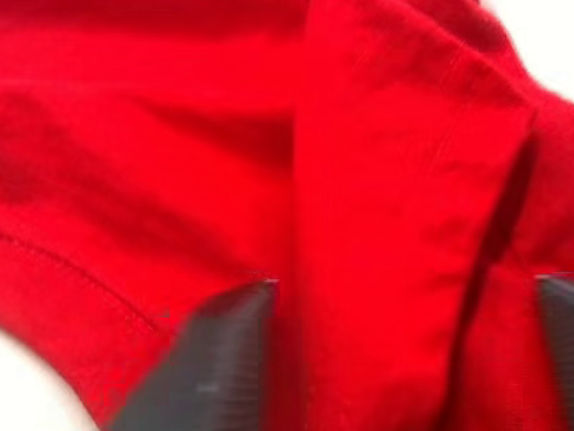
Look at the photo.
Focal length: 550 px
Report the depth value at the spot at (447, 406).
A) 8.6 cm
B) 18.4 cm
A)
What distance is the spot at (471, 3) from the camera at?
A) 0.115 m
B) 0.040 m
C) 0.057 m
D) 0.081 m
A)
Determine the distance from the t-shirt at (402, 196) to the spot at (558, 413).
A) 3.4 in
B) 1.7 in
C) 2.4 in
B)
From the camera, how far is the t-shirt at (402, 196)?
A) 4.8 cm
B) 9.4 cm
B)
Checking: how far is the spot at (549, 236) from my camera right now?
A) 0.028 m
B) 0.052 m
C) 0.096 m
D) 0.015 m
C)
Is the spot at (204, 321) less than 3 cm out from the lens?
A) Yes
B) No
B)
